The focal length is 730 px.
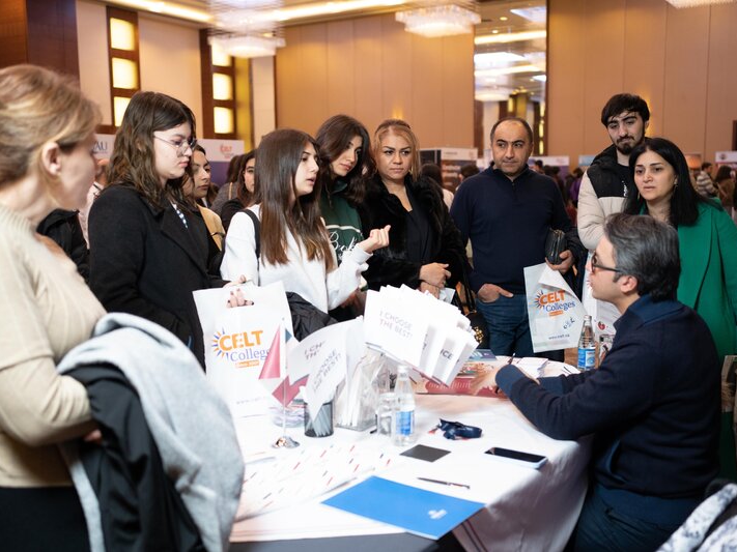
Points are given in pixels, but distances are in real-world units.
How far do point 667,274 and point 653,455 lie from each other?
495mm

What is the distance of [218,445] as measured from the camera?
126 cm

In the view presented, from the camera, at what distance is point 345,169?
314 cm

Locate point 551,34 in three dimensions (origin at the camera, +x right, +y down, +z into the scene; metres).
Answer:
(3.49, -4.60, 13.75)

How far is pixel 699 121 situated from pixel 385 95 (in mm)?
6232

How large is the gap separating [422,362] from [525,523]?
490 mm

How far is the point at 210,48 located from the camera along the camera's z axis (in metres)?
15.4

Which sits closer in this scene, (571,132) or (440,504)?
(440,504)

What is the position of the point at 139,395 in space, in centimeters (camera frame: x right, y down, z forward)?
(-37, 19, 116)

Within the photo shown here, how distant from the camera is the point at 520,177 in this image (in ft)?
12.6

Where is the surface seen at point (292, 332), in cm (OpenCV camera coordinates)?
(-23, 18, 223)

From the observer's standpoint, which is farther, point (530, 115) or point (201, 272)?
point (530, 115)

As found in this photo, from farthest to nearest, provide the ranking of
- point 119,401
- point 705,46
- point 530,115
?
point 530,115
point 705,46
point 119,401

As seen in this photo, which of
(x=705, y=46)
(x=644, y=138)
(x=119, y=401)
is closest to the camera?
(x=119, y=401)

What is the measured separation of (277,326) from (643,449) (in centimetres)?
106

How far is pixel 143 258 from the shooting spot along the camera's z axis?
2257mm

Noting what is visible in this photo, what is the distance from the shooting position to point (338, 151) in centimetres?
311

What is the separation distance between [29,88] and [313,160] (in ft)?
4.96

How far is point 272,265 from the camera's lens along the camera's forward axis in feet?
8.52

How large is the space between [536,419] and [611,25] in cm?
1303

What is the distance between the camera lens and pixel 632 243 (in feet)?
6.70

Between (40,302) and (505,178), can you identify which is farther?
(505,178)

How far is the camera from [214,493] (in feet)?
4.07
